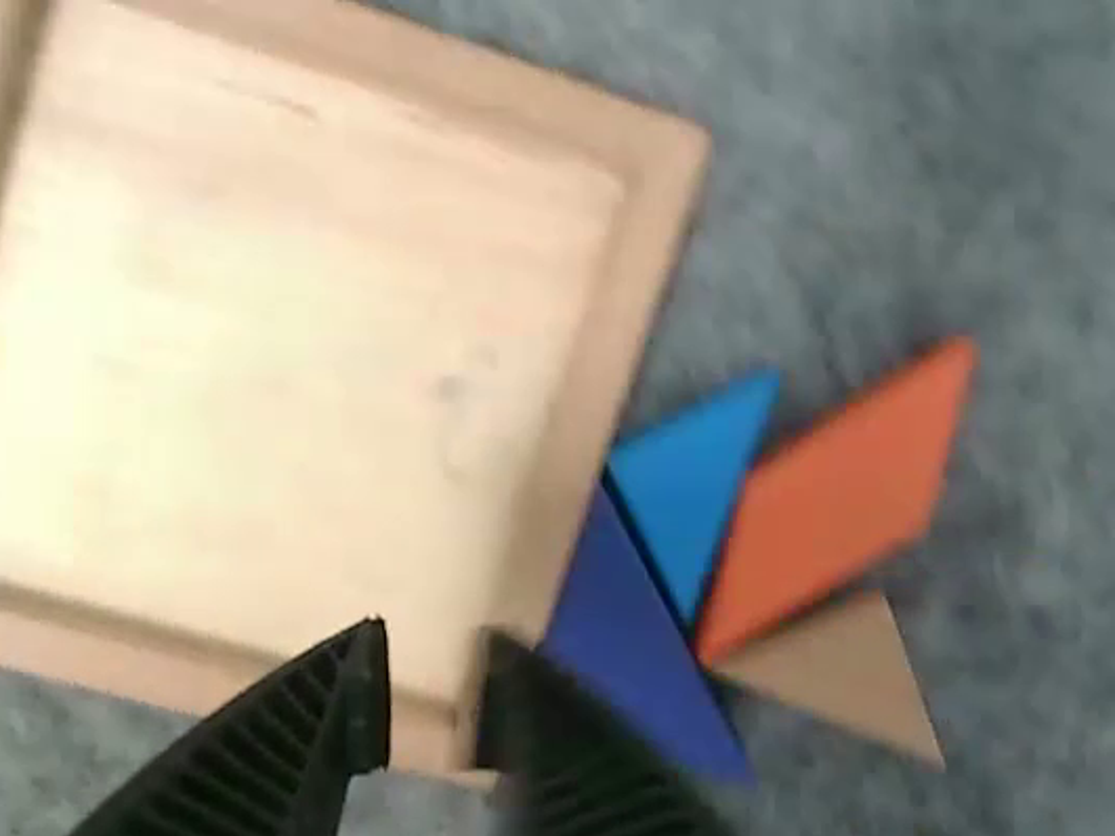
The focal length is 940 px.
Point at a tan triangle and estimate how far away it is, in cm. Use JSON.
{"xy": [836, 666], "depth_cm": 17.5}
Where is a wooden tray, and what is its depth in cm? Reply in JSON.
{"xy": [259, 314], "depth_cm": 16.5}
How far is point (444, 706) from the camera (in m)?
0.177
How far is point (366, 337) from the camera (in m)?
0.168
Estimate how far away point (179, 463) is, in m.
0.168
